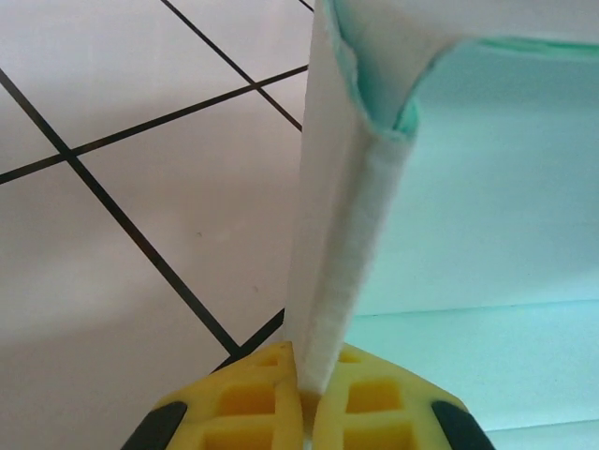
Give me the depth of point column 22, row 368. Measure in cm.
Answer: approx. 10.1 cm
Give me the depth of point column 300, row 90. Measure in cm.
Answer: approx. 20.9 cm
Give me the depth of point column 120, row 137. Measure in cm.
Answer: approx. 15.3 cm
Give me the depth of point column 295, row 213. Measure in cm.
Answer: approx. 16.1 cm
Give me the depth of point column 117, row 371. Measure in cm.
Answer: approx. 10.8 cm
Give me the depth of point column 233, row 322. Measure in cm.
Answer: approx. 12.7 cm
